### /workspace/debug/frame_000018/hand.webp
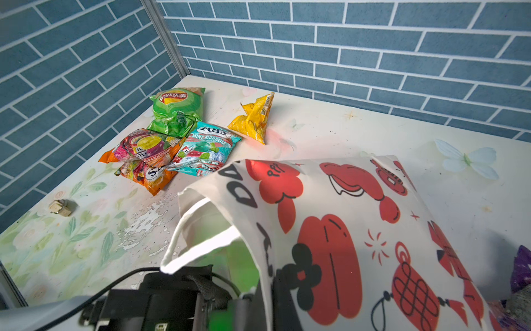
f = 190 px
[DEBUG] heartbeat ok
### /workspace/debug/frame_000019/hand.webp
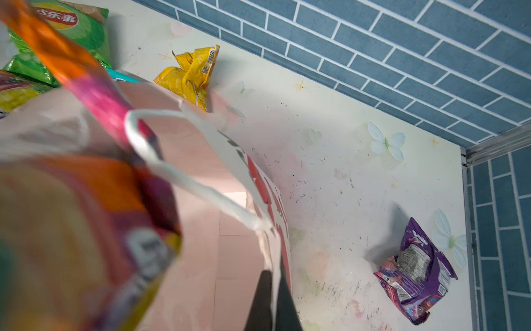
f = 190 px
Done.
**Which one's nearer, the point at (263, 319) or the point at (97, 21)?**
point at (263, 319)

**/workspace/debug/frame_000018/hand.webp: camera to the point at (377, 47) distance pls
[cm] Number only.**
40.7

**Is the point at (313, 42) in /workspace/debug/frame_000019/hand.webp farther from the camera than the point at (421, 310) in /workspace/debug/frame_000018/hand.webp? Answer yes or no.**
Yes.

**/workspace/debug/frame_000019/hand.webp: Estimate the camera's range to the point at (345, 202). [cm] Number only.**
38.9

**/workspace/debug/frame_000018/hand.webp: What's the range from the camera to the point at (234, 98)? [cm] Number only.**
61.0

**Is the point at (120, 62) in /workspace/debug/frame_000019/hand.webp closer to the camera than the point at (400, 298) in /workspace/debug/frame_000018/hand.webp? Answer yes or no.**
No.

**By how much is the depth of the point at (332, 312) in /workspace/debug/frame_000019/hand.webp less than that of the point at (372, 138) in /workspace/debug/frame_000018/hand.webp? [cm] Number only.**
12.5

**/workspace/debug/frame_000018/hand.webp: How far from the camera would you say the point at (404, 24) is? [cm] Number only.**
36.3

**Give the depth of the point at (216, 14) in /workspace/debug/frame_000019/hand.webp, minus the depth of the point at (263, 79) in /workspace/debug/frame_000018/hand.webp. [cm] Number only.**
-16.1

